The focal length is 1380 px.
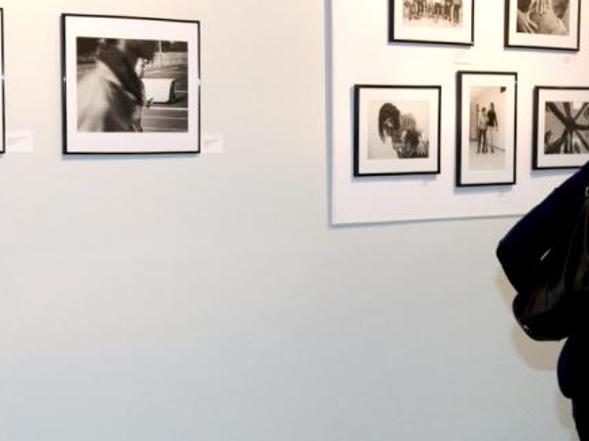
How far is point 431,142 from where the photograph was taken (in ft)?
18.7

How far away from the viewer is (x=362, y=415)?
220 inches

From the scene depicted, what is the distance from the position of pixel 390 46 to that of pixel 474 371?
1.45 m

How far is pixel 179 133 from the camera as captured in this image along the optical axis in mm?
5032

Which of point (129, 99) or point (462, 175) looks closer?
point (129, 99)

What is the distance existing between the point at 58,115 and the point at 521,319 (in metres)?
1.96

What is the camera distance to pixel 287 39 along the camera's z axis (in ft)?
17.4

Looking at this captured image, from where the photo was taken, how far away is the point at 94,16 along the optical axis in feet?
15.8

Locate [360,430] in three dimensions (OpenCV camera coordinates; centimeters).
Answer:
(27, 85, 559)

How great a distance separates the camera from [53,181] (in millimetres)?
4784

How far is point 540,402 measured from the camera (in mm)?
6154

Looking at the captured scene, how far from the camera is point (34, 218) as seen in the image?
15.6 ft

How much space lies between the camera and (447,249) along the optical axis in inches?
229

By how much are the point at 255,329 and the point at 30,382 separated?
3.01ft

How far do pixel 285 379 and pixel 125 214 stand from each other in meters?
0.95

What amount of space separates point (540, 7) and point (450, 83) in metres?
0.61

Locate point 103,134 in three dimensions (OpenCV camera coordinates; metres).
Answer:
(-0.66, -0.30, 4.87)

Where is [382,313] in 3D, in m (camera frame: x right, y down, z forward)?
(0.36, 0.38, 5.63)

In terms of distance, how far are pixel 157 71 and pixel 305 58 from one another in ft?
2.19
